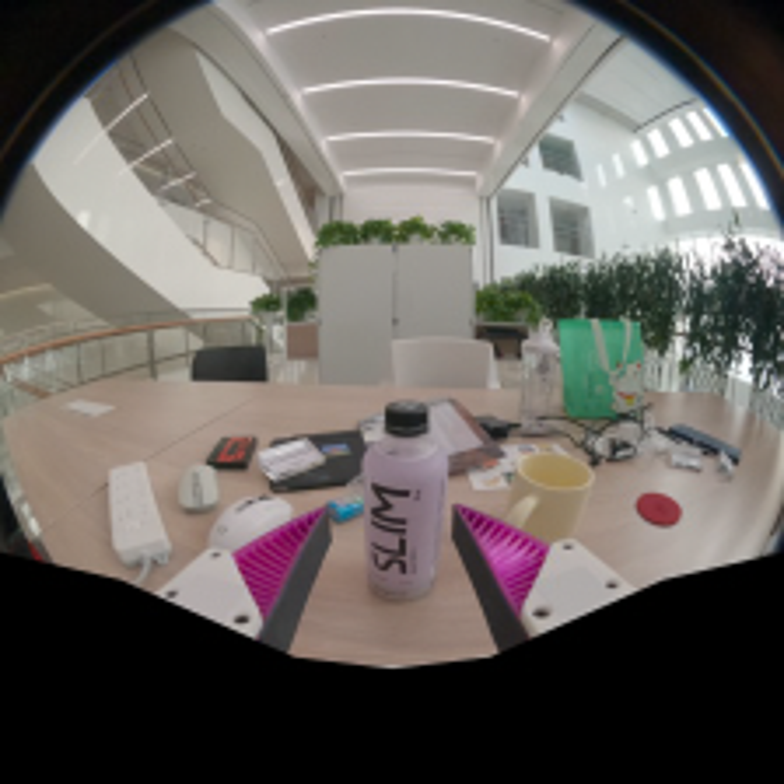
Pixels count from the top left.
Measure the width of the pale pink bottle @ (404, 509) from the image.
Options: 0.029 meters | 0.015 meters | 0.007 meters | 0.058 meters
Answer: 0.058 meters
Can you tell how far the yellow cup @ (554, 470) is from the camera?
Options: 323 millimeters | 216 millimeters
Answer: 323 millimeters
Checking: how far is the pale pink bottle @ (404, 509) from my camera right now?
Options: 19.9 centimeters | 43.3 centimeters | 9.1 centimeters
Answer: 19.9 centimeters
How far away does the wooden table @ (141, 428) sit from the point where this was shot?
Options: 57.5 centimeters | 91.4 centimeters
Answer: 57.5 centimeters
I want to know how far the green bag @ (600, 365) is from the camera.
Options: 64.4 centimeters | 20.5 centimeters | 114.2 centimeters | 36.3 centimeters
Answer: 64.4 centimeters
